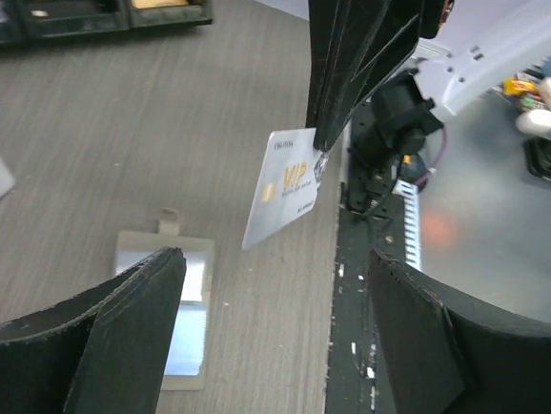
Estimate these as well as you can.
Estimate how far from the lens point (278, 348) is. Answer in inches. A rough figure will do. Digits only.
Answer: 17
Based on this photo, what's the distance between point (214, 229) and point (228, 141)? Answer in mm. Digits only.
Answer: 128
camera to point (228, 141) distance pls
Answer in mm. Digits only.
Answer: 508
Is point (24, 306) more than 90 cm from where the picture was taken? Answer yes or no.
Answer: No.
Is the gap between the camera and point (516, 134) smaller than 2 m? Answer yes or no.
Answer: Yes.
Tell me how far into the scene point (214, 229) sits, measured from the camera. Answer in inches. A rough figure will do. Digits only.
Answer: 18
